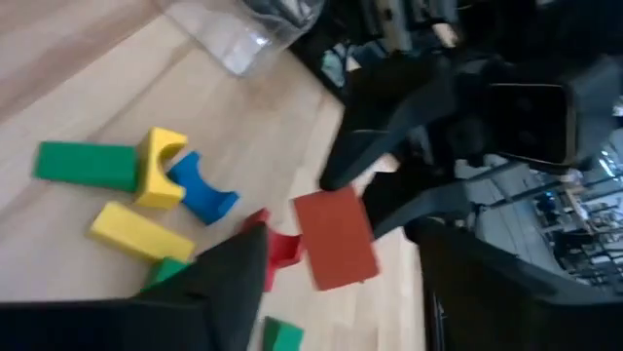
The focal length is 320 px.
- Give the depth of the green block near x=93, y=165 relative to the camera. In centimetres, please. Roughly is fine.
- Maybe 23 cm.
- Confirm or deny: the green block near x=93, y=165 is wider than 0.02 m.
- yes
